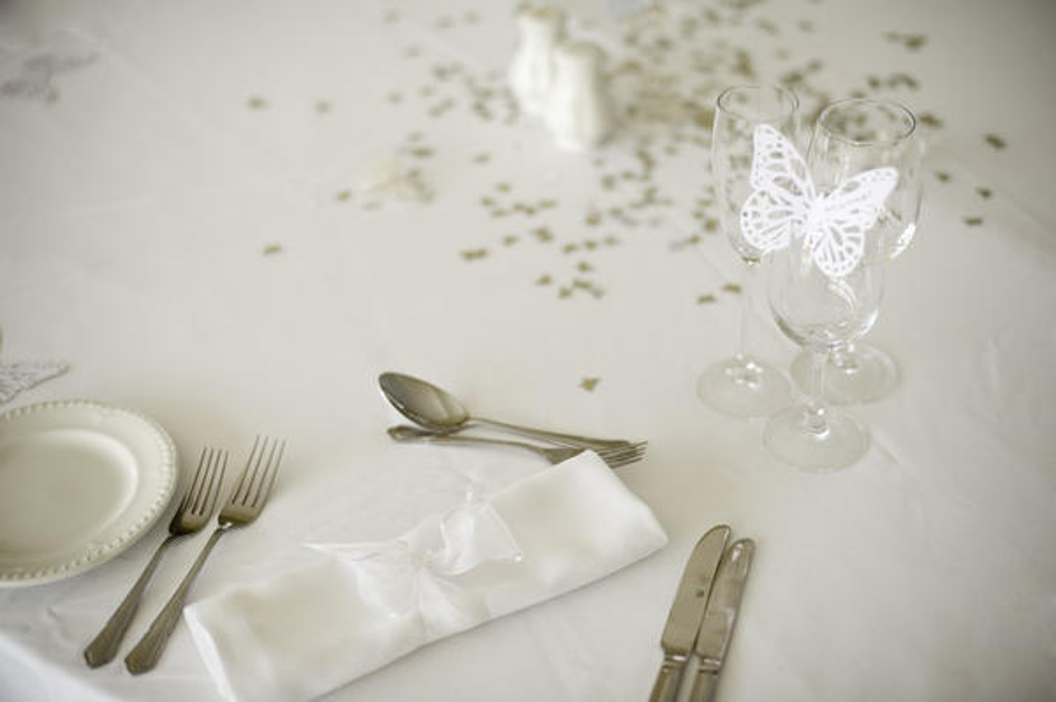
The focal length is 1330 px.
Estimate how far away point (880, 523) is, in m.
0.821
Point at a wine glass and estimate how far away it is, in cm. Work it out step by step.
Pixel: (733, 189)
Opposite edges: (743, 417), (747, 87)
Span in the image = √((747 - 743)² + (417 - 87)²) = 330 px
Real span ≈ 21.2 cm
Depth = focal length × real span / span in the image = 1330 × 21.2 / 330 = 85.4 cm
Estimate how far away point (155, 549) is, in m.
0.827
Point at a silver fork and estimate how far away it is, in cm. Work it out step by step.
Pixel: (542, 451)
Opposite edges: (389, 431), (641, 456)
Span in the image = √((641 - 389)² + (456 - 431)²) = 253 px
Real span ≈ 16.4 cm
Depth = focal length × real span / span in the image = 1330 × 16.4 / 253 = 86.2 cm
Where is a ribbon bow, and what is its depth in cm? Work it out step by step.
Pixel: (432, 565)
Opposite edges: (358, 586), (516, 542)
Span in the image = √((516 - 358)² + (586 - 542)²) = 164 px
Real span ≈ 9.5 cm
Depth = focal length × real span / span in the image = 1330 × 9.5 / 164 = 77.0 cm
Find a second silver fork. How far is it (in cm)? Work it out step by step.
Pixel: (227, 519)
Opposite edges: (132, 672), (278, 440)
Span in the image = √((278 - 132)² + (672 - 440)²) = 274 px
Real span ≈ 17.5 cm
Depth = focal length × real span / span in the image = 1330 × 17.5 / 274 = 84.9 cm
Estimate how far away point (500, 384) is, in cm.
93.8
